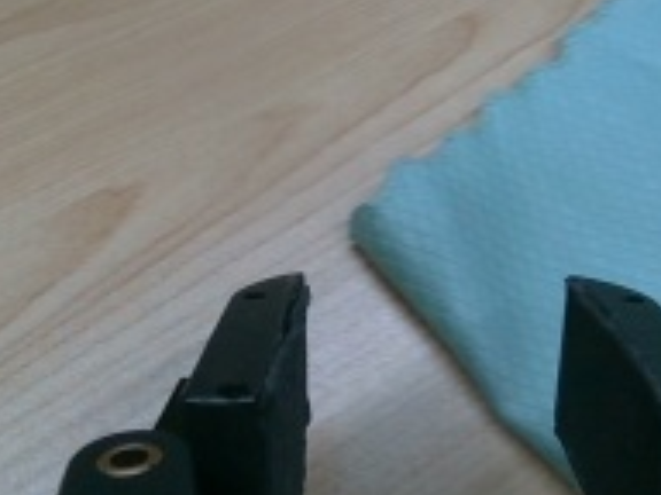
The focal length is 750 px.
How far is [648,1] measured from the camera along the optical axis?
0.563ft

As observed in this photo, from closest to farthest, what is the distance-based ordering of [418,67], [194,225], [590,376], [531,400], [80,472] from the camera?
[80,472] < [590,376] < [531,400] < [194,225] < [418,67]

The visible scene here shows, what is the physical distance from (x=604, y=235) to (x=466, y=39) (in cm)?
5.6

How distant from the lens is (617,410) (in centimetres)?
7.9

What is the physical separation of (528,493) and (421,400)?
2.2 centimetres

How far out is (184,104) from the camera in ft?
0.517

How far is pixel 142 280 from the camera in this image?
13.6cm

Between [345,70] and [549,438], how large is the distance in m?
0.088

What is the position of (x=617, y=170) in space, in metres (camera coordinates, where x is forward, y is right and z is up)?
(0.147, 0.057, 0.015)

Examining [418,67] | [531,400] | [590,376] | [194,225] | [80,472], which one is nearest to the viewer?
[80,472]

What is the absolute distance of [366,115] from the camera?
15.5cm

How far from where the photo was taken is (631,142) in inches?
5.92

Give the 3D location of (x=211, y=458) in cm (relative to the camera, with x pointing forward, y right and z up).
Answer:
(7.0, -1.1, -2.0)

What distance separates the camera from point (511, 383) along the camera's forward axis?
0.123m

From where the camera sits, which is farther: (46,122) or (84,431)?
(46,122)

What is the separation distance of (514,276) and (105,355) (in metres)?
0.073

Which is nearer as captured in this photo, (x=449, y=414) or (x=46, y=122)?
(x=449, y=414)

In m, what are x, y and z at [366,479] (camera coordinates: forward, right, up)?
(0.116, 0.006, -0.037)

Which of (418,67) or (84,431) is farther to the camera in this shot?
(418,67)

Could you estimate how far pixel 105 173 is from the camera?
0.149 meters

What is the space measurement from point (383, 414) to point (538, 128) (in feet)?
0.226

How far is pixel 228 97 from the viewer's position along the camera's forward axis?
159 mm

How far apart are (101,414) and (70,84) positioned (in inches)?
2.94
